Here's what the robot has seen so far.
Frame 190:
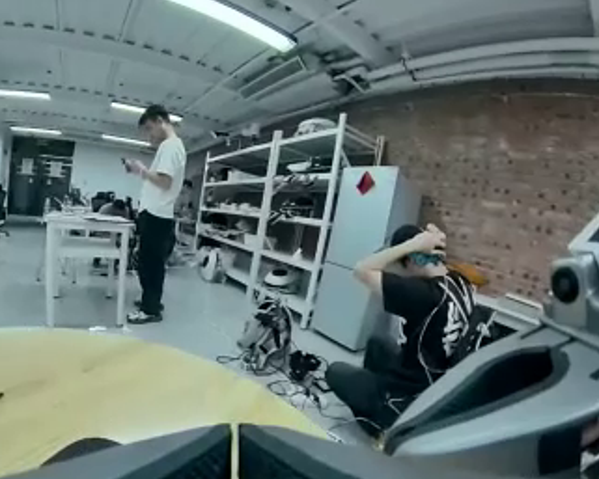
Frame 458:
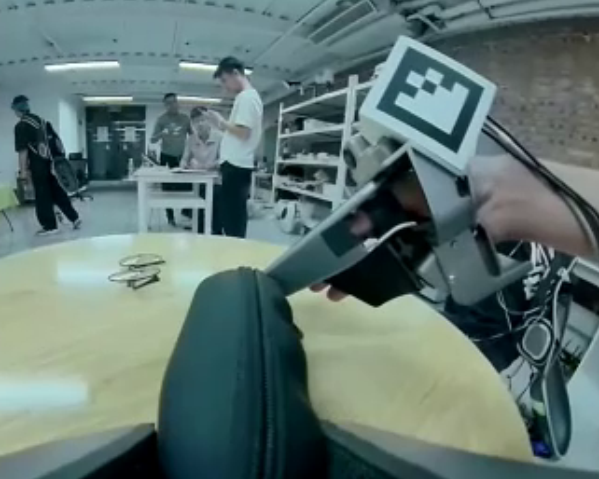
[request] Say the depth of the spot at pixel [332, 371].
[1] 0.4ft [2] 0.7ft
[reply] [2]
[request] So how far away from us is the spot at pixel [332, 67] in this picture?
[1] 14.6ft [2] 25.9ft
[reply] [1]
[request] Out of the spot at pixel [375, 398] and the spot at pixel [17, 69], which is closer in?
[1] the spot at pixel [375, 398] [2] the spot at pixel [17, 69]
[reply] [1]
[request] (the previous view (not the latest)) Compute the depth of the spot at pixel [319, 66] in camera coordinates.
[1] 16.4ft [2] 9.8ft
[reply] [2]
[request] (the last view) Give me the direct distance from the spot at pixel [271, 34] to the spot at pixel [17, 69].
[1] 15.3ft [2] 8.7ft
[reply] [1]
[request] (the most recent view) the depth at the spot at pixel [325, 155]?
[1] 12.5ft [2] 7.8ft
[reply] [1]
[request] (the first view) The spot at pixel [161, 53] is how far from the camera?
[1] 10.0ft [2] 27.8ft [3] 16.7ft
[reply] [1]
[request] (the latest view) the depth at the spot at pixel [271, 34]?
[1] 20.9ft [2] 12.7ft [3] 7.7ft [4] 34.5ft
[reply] [2]
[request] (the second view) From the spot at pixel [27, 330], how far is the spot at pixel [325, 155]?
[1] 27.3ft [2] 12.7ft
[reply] [2]
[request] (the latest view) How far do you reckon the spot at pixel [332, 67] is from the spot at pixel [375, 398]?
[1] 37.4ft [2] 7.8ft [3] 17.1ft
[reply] [3]
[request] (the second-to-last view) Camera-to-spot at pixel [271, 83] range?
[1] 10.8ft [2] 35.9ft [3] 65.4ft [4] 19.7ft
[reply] [1]
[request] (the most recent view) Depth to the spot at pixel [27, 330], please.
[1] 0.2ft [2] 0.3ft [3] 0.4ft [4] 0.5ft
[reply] [4]
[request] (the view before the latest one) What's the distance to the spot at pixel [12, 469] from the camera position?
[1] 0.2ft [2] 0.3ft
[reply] [2]
